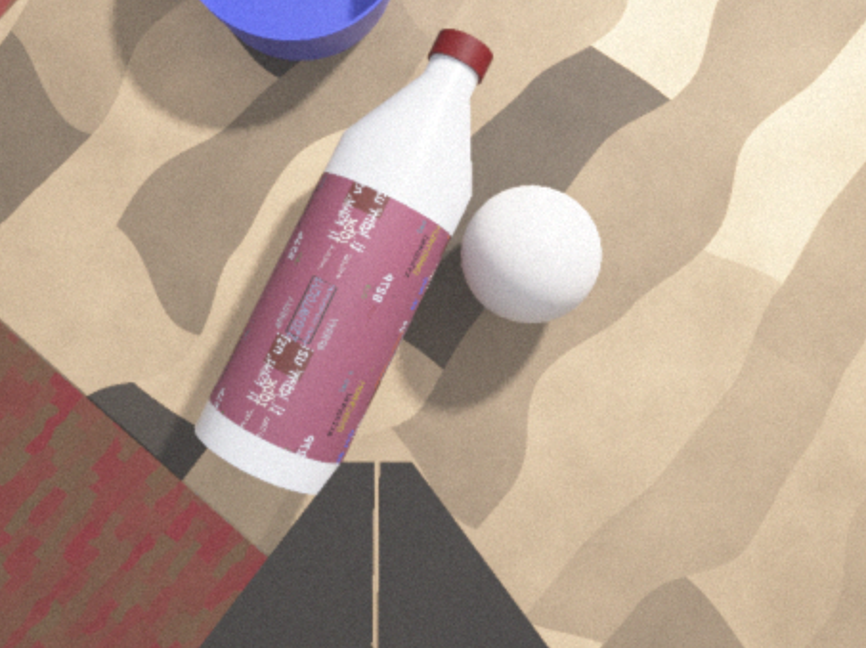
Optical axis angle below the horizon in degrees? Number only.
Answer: 85
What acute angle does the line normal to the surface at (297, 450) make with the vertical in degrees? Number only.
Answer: 23
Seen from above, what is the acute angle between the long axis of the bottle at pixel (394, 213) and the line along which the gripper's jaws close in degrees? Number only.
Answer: 64
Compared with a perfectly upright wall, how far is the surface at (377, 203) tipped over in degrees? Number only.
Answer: 86
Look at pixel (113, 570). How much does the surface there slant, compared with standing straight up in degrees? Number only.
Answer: 90
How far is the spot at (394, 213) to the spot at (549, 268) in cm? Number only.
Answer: 7
